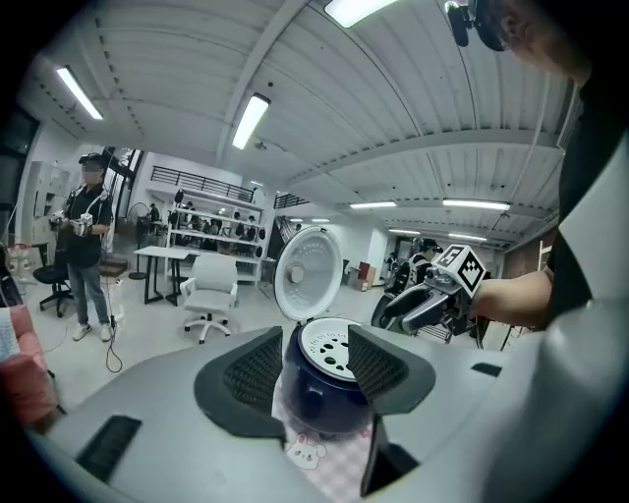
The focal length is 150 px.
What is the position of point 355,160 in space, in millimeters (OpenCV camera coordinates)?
(706, -1588, 2205)

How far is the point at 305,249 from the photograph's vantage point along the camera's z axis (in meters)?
0.385

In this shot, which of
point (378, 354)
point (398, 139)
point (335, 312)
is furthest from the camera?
point (335, 312)

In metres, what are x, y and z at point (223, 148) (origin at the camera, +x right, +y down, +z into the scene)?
(-1.688, -2.012, 2.211)

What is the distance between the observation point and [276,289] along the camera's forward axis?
0.320 m

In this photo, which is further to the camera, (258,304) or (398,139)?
(258,304)

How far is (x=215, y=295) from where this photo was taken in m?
1.517

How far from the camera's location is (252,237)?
313.1 cm

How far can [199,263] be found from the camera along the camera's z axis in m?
1.563

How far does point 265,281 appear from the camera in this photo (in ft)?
12.451

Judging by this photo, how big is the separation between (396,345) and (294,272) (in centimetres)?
31.1

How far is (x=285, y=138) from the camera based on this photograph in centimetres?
209.6

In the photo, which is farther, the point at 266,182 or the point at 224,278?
the point at 266,182

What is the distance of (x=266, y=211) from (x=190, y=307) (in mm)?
2916

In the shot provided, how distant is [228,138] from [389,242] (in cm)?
523.2

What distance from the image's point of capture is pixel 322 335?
390 millimetres

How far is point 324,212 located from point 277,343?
5225 mm
